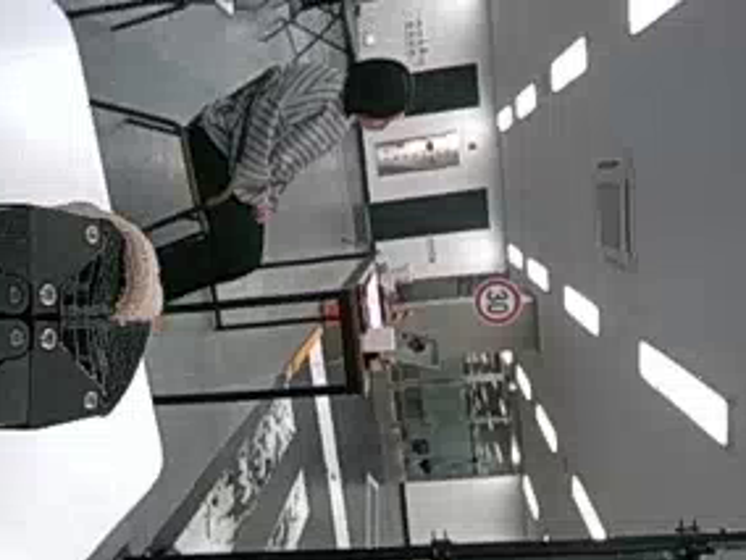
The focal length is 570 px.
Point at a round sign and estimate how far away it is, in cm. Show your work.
Position in the image: (500, 298)
Edge pixels: (476, 302), (524, 302)
Span in pixels = 524 − 476 = 48 px
True span ≈ 46.5 cm
Distance = focal length × true span / span in pixels = 570 × 46.5 / 48 = 552.2 cm
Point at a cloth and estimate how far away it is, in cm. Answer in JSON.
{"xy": [279, 124], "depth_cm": 191.1}
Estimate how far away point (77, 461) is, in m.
0.607
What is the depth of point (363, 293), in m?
1.962
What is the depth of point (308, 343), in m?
5.254
